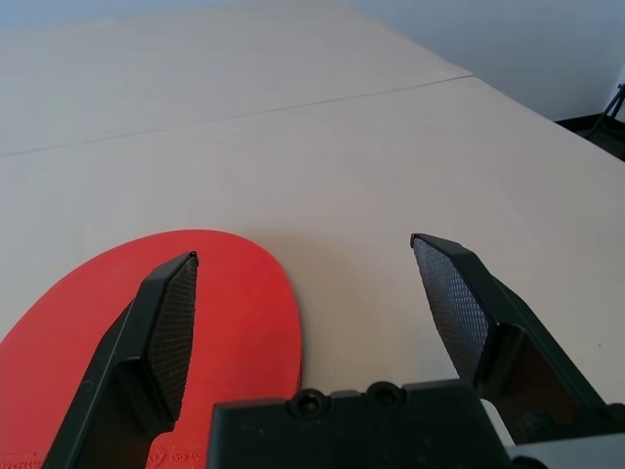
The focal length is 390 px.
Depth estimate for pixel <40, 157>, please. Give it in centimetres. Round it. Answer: 31
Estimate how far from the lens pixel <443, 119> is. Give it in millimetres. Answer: 339
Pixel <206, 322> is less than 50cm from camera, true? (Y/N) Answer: Y
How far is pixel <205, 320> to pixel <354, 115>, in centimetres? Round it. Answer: 24
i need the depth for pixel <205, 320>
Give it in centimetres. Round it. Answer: 19
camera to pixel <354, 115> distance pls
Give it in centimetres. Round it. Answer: 35
